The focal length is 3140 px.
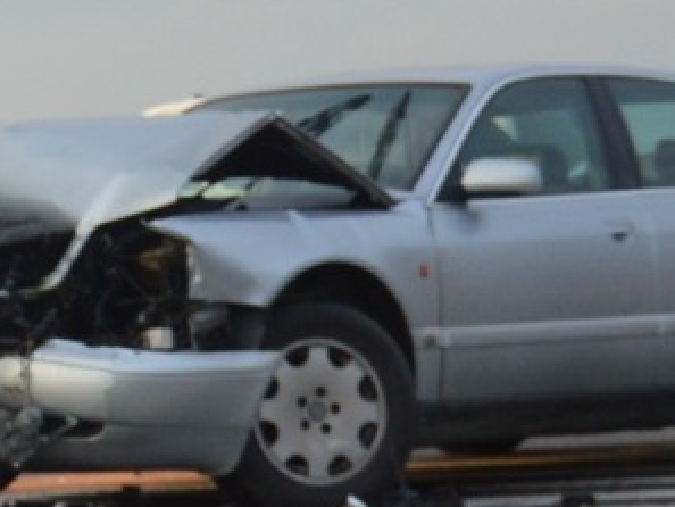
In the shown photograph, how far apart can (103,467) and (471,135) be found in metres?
2.15

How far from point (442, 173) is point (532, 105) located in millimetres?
675

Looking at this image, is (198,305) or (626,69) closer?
(198,305)

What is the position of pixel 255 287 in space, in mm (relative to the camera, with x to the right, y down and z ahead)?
(-262, 109, 10038)

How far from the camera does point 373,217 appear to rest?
420 inches

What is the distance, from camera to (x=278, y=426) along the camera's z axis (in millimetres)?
10157

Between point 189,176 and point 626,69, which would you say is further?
point 626,69

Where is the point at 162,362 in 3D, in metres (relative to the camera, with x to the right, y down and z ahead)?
(-0.55, 0.34, 9.77)

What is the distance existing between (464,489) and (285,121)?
204cm

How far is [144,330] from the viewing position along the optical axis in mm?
10080

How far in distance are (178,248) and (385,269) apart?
0.83 meters

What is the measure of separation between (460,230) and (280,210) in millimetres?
765

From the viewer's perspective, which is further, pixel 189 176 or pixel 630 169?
pixel 630 169

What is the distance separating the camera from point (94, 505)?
10.9 m

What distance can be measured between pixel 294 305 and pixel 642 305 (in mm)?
1709

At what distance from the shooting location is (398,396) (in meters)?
10.4

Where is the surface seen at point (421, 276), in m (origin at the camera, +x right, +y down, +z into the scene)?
(0.29, 0.08, 10.71)

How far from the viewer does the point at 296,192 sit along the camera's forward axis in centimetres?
1065

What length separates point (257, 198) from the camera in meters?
10.6

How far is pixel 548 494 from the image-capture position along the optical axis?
1124cm

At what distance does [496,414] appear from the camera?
11015mm
